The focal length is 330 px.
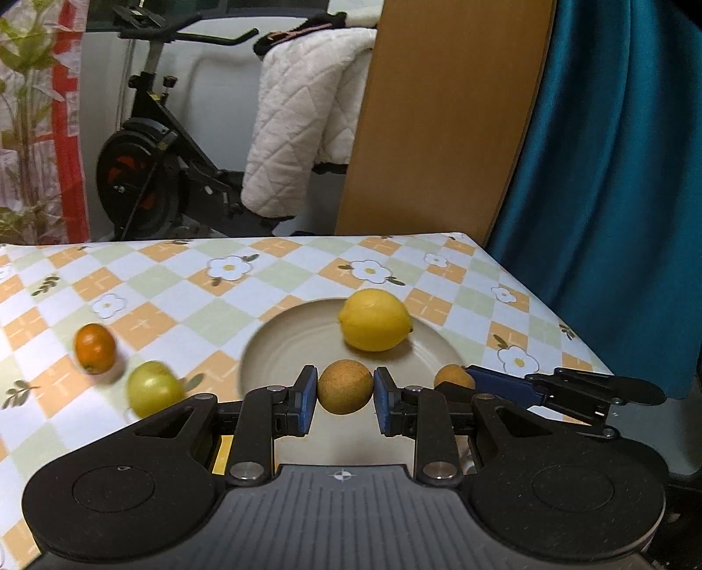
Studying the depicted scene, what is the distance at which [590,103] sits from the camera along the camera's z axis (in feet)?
1.25

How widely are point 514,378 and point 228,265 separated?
1.101 ft

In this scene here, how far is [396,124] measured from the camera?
532 millimetres

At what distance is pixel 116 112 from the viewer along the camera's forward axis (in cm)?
102.9

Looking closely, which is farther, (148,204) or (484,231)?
(148,204)

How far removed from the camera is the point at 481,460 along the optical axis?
7.5cm

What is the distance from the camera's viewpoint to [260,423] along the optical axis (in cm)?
8.3

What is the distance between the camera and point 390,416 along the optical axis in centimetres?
10.6

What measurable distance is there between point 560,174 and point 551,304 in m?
0.25

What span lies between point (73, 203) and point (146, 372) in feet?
3.19

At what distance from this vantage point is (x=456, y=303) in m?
0.40

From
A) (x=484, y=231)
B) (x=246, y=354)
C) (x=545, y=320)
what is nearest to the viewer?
(x=246, y=354)

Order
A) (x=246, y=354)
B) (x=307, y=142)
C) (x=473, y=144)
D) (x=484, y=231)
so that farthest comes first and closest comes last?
(x=307, y=142) > (x=484, y=231) > (x=473, y=144) > (x=246, y=354)

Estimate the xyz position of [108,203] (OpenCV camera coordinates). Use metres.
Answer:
(-0.965, -0.382, 1.056)

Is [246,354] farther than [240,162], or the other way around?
[240,162]

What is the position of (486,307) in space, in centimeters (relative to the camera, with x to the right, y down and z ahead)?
(19.0, 1.4, 40.6)

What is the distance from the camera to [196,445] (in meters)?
0.07

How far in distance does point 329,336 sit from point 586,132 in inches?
22.19

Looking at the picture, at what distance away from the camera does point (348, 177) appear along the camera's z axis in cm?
61.8

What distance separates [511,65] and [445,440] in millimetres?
631

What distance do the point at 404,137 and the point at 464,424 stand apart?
0.56 m

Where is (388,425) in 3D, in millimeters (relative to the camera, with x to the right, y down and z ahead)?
(15, 44, 106)

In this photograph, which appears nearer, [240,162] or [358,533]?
[358,533]
